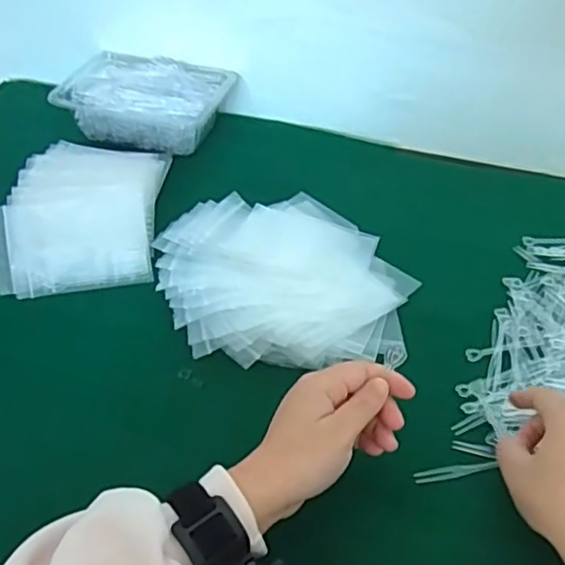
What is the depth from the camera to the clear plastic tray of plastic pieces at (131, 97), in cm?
72.6
